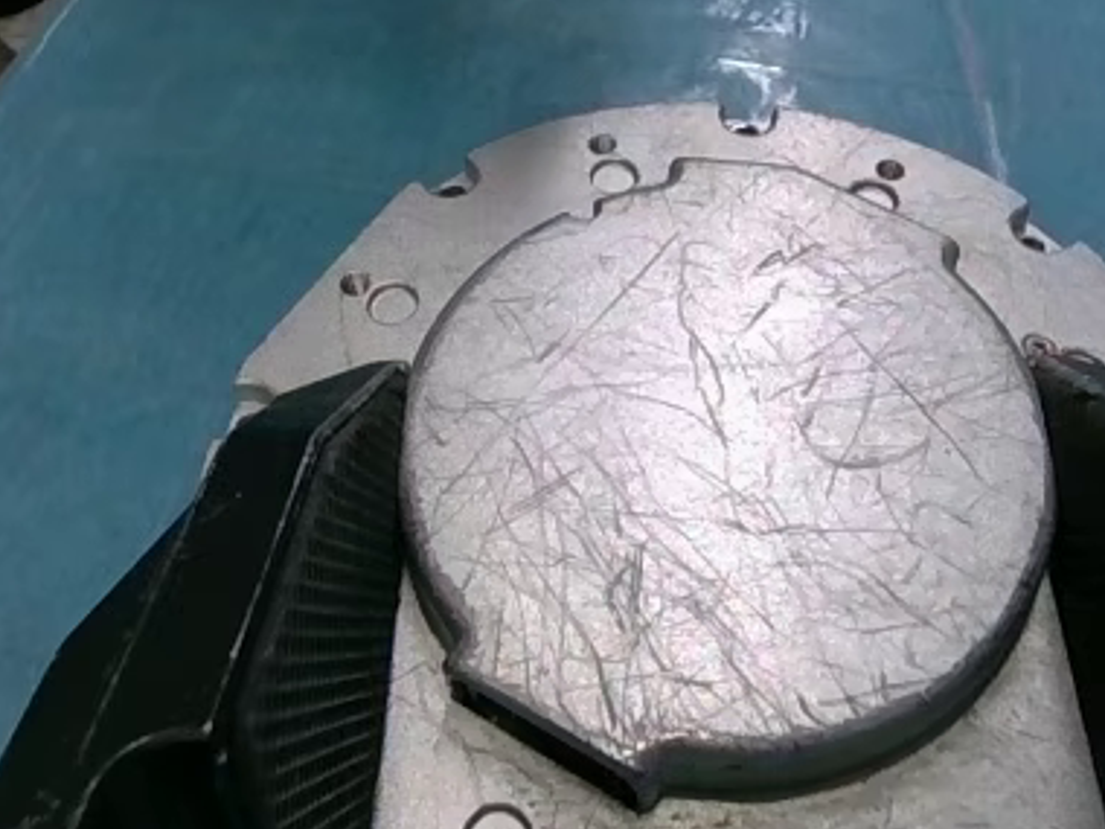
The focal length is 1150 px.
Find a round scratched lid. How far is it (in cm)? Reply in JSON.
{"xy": [728, 446], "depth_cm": 9.0}
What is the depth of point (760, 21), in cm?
20.1
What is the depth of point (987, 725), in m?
0.082
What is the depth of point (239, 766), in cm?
6.1
